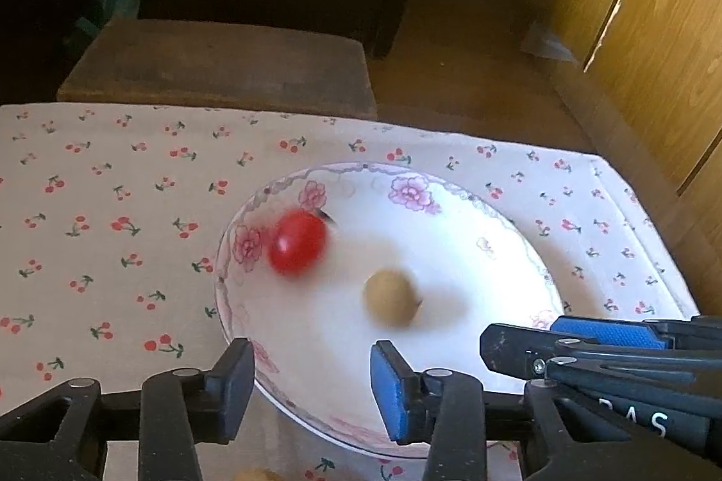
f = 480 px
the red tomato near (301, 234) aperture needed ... 29 mm
